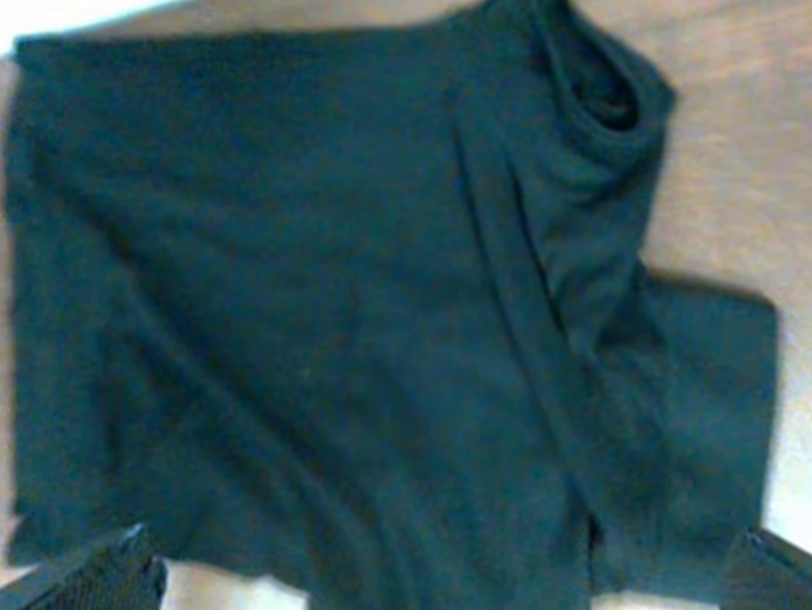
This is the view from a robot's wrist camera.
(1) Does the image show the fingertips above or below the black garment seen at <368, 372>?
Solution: below
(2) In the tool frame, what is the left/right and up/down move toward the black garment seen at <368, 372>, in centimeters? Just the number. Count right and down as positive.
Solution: [-5.0, 14.0]
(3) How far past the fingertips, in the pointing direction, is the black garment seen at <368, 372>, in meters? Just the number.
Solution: 0.312
